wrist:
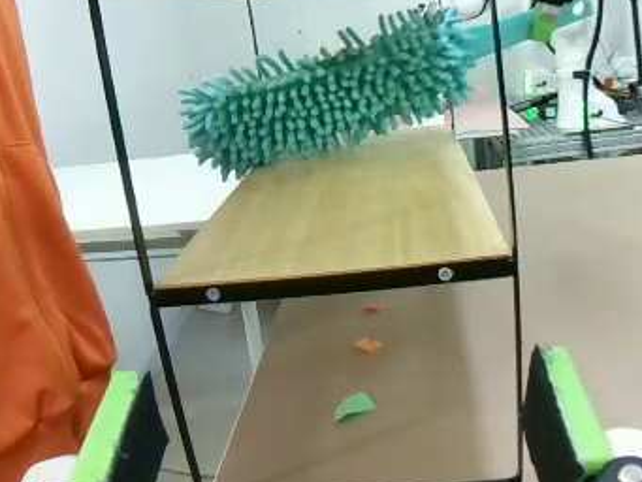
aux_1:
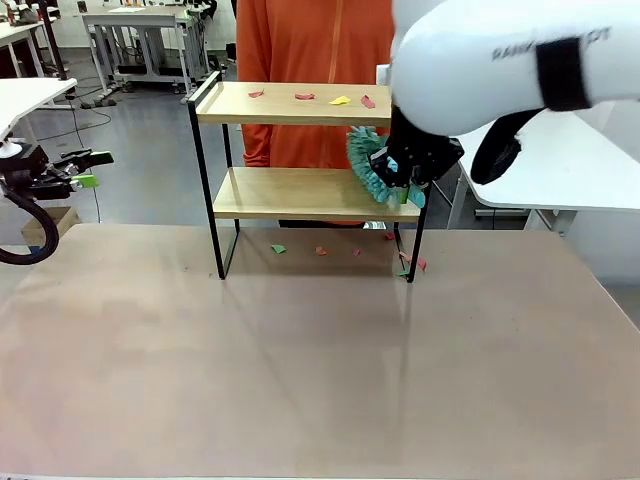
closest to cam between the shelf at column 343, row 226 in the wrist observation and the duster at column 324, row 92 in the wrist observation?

the shelf

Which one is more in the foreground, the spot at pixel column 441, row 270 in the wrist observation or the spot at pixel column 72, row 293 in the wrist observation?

the spot at pixel column 441, row 270 in the wrist observation

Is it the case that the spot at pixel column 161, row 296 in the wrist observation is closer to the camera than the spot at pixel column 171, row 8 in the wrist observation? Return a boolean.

true

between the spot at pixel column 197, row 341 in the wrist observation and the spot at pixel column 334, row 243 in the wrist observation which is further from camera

the spot at pixel column 197, row 341 in the wrist observation

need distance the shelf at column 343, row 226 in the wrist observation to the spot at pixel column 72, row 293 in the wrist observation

about 351 mm

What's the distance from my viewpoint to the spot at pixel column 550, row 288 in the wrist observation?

about 665 mm

